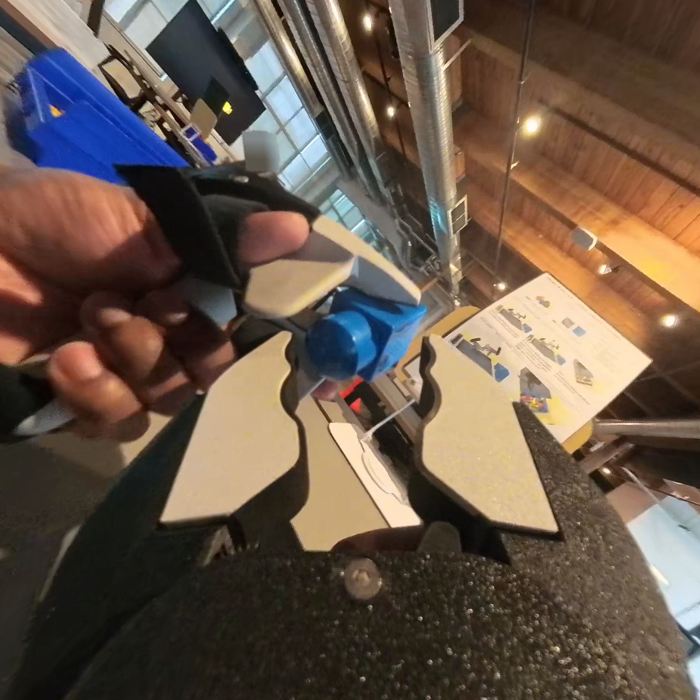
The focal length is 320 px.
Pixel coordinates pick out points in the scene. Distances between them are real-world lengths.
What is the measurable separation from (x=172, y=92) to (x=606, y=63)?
4.977 m

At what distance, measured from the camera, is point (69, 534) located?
0.559ft

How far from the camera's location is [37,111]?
0.395 meters

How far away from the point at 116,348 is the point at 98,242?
3.8 centimetres

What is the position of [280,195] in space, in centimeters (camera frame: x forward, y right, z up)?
(13.8, -2.9, 6.6)

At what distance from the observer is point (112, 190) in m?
0.120

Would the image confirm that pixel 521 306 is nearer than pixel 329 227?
No

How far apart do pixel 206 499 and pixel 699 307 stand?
3.994 m

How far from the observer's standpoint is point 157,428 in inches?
10.44

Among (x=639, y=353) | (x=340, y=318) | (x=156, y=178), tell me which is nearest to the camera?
(x=156, y=178)

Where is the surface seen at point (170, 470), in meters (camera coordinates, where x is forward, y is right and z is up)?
(0.069, -0.038, -0.026)

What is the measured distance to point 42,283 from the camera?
123mm

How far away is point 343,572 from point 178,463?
0.044 meters

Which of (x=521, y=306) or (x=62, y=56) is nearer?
(x=62, y=56)

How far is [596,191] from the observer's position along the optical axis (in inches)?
124.19

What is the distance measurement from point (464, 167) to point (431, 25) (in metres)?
2.508

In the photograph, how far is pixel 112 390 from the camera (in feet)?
0.384

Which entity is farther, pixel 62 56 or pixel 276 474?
pixel 62 56

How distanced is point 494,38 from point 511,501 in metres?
3.672

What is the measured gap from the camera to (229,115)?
4.536 meters

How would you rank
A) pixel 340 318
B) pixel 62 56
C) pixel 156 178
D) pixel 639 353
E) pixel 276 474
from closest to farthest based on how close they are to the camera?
1. pixel 276 474
2. pixel 156 178
3. pixel 340 318
4. pixel 62 56
5. pixel 639 353

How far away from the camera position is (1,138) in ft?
1.266

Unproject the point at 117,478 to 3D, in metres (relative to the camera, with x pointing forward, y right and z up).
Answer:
(0.210, -0.151, -0.084)
